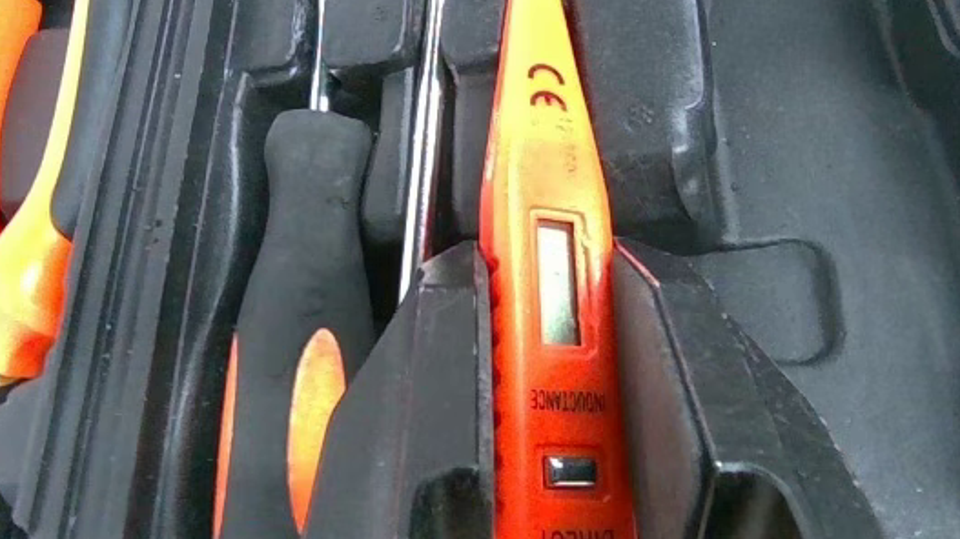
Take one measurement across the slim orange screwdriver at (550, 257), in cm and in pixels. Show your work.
True size ≈ 1.6 cm
Edge pixels: (486, 261), (610, 255)
Apparent size = sqrt((610 - 486)^2 + (261 - 255)^2) = 124 px
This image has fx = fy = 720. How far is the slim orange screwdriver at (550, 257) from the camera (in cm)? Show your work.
Depth = focal length * true size / apparent size = 720 * 1.6 / 124 = 9.3 cm
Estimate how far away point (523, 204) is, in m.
0.092
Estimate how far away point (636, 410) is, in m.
0.078
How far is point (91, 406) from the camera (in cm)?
11.1
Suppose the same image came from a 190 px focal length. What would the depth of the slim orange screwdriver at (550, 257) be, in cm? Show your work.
Depth = focal length * true size / apparent size = 190 * 1.6 / 124 = 2.5 cm
